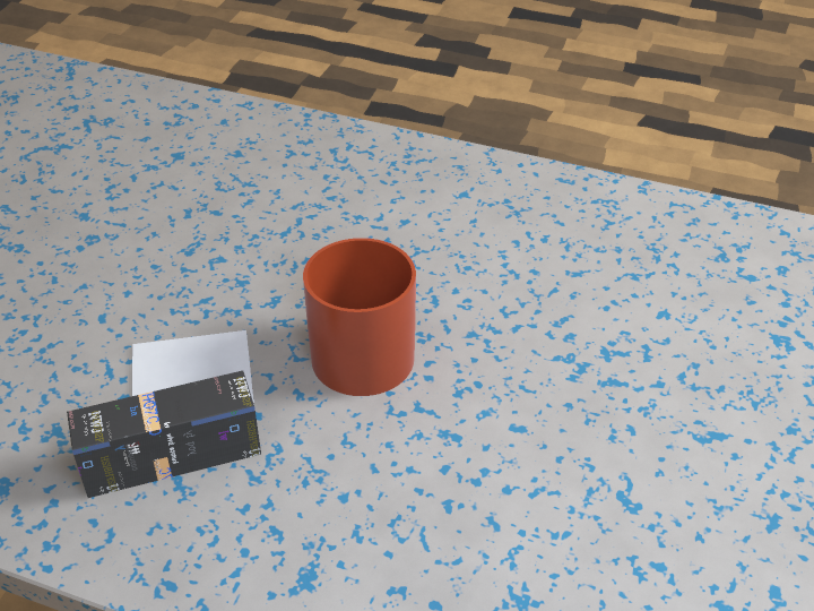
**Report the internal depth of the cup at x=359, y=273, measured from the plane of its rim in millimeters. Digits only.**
96

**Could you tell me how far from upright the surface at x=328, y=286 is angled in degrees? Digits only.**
0

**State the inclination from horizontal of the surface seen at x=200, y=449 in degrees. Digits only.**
90

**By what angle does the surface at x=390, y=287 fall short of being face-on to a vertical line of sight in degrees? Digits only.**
90

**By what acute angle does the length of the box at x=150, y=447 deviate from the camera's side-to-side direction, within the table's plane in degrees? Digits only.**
19

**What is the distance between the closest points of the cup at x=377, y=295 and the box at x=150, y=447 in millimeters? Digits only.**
69

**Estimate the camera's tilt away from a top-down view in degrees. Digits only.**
47

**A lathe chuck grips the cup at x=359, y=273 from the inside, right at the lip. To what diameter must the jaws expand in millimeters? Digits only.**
85

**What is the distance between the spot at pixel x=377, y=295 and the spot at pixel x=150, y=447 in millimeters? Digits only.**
243

